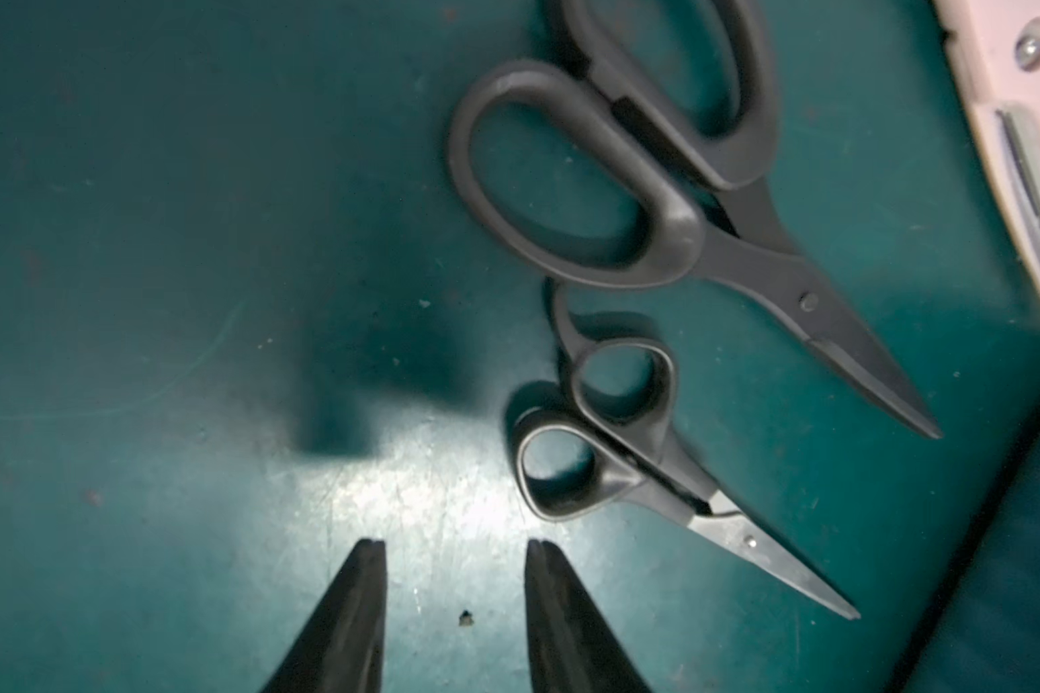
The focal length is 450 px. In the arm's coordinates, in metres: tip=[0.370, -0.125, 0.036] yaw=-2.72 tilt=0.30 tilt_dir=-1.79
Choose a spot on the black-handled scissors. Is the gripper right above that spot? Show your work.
Black-handled scissors: pixel (610, 111)
Where the gripper would land: (442, 497)
Error right in the image ≈ 0.036 m
Error up in the image ≈ 0.088 m
Image right, in the arm's axes = (cos(yaw), sin(yaw)) = (cos(-2.72), sin(-2.72)) = (-0.912, -0.409)
Image up, in the arm's axes = (-sin(yaw), cos(yaw)) = (0.409, -0.912)
Move = error right * image right + error up * image up = 0.036 * (-0.912, -0.409) + 0.088 * (0.409, -0.912) = (0.003, -0.095) m
Target = tip + move = (0.370, -0.125) + (0.003, -0.095) = (0.373, -0.220) m
Distance to move = sqrt(0.003^2 + (-0.095)^2) = 0.095 m
Lined up (within 0.02 m)? 0.095 >= 0.02, so no
